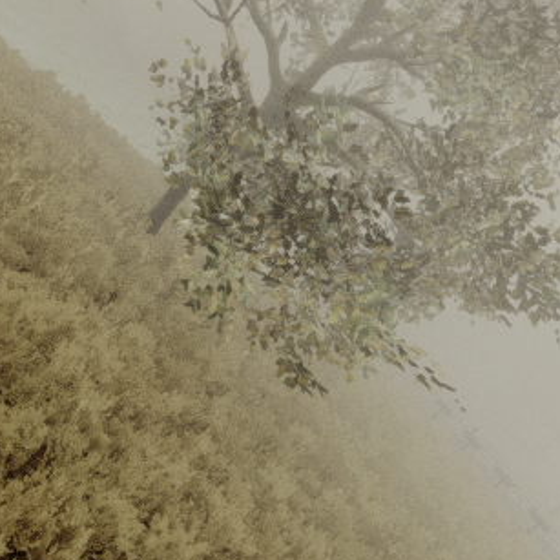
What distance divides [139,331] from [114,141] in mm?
10588

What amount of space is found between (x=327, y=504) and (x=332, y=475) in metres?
1.01

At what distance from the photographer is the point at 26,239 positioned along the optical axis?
7.03 metres

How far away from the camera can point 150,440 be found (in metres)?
5.60

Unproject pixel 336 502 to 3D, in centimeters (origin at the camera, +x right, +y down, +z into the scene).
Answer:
(75, 310, 841)

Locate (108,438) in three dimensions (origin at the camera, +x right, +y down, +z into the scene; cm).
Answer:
(-160, 145, 528)

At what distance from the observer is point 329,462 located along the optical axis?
935 centimetres

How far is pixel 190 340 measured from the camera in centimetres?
827

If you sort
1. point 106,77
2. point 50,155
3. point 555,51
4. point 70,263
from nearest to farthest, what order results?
point 555,51, point 70,263, point 50,155, point 106,77

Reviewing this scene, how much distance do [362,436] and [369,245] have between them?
7.42m

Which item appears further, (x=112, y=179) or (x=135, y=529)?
(x=112, y=179)

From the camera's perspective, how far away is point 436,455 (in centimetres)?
1938

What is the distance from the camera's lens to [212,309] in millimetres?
6553

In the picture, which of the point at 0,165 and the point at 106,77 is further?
the point at 106,77

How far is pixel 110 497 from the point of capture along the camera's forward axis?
4.42 meters

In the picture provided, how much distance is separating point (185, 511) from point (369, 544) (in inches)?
161

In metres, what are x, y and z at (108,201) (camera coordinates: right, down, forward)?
(-3.22, -1.47, 10.55)

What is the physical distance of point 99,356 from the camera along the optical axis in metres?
5.85

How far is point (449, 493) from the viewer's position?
16.0 m

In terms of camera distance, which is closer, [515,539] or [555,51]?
[555,51]

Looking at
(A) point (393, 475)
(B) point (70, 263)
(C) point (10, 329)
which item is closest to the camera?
(C) point (10, 329)
